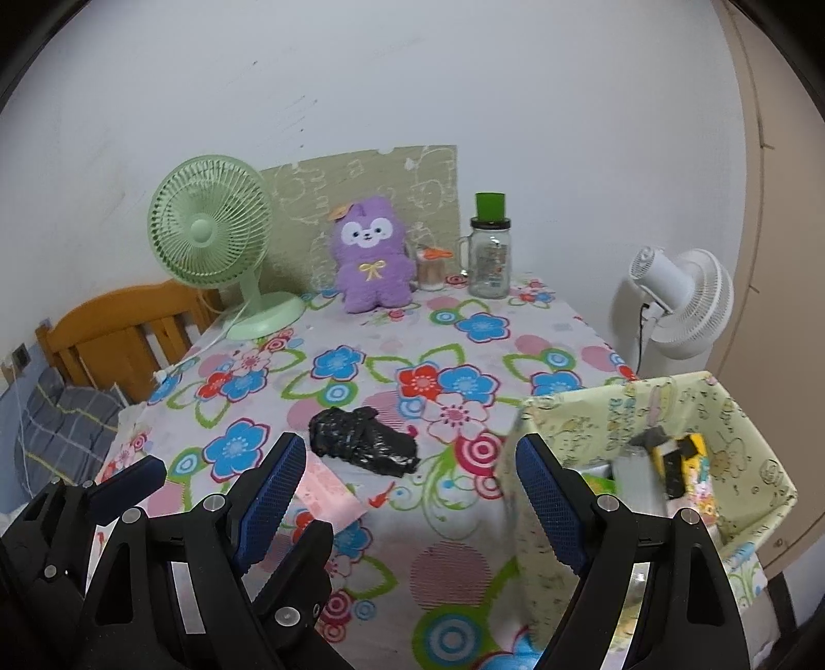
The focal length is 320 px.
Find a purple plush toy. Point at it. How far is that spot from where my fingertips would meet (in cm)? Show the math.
Where the fingertips would meet: pixel (412, 440), depth ≈ 12.9 cm
Purple plush toy: pixel (376, 270), depth ≈ 52.9 cm
Forward = object depth − fingertip depth = 52.9 − 12.9 = 40.0 cm
Right of the fingertips ≈ -5.8 cm
Down from the fingertips ≈ -17.7 cm
Distance = √(forward² + right² + down²) = √(40.0² + (-5.8)² + (-17.7)²) = 44.1 cm
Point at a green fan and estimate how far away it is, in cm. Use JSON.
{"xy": [210, 213], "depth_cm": 35.9}
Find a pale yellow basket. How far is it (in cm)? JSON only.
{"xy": [586, 424], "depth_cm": 20.2}
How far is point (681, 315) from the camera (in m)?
0.532
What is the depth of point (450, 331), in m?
0.475
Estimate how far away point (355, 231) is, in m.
0.537
